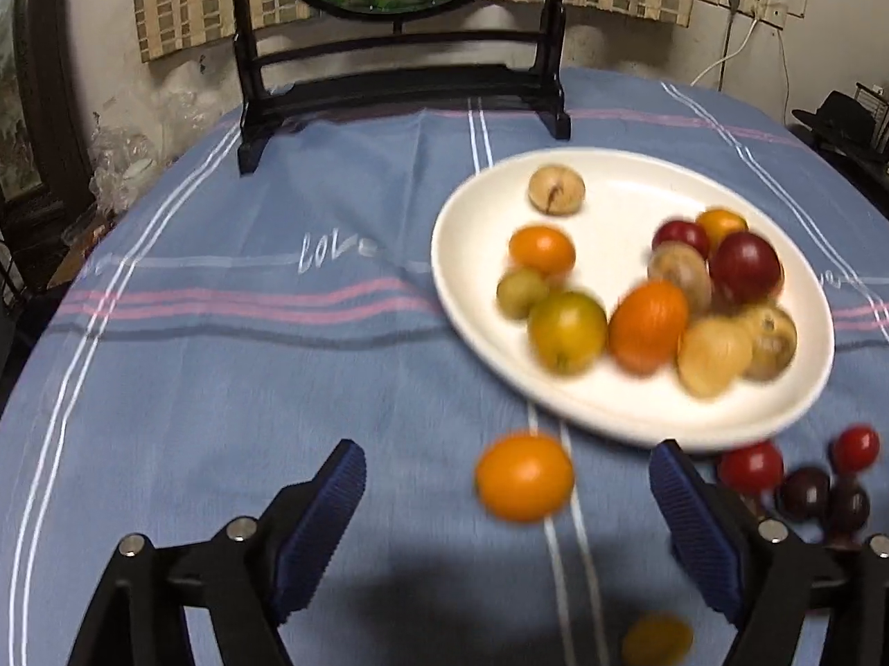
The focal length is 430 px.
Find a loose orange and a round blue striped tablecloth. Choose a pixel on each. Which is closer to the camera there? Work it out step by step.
Loose orange: at (524, 475), depth: about 14.7 cm
Round blue striped tablecloth: at (228, 374), depth: about 19.5 cm
Compare the depths: 14.7 < 19.5
Closer: loose orange
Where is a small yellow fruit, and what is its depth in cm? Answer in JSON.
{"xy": [657, 638], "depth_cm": 11.5}
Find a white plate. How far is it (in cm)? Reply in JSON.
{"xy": [631, 194], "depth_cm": 31.6}
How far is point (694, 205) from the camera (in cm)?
30.8
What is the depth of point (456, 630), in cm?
13.2
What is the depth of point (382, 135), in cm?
39.0
